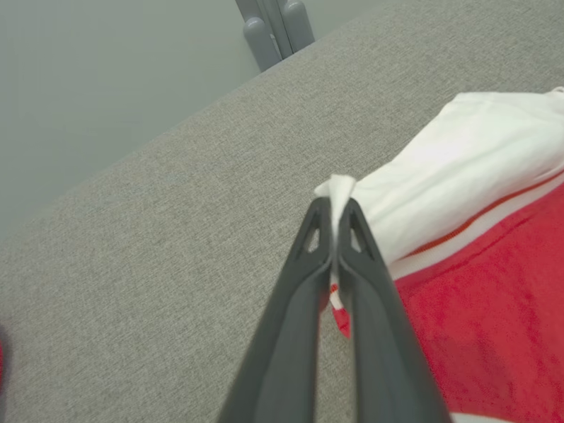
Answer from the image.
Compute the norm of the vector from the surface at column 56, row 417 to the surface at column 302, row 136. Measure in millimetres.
Approx. 216 mm
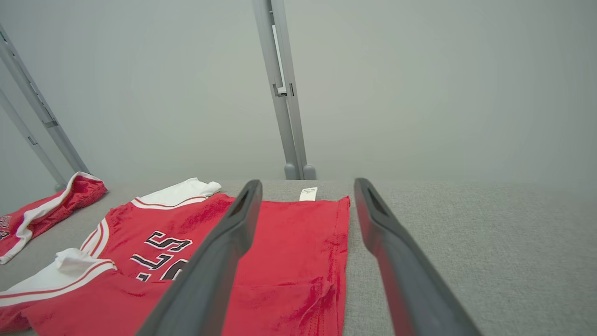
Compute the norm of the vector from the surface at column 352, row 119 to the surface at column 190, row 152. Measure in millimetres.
Approx. 613 mm
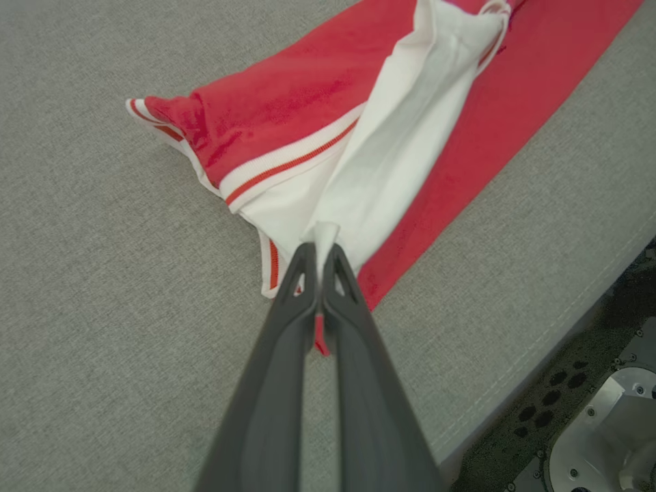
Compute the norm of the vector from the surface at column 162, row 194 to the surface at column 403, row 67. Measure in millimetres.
Approx. 146 mm
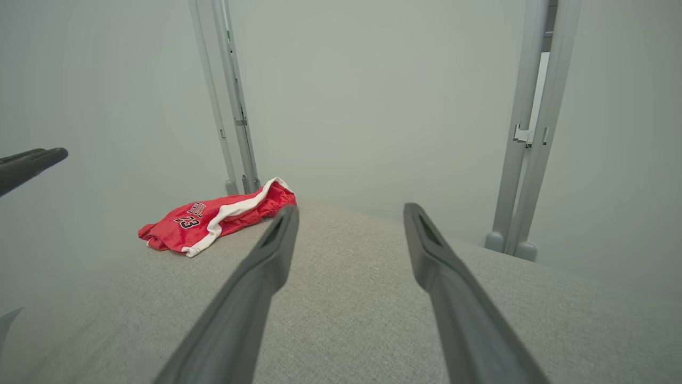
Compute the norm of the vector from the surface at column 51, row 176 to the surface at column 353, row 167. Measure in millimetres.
Approx. 847 mm
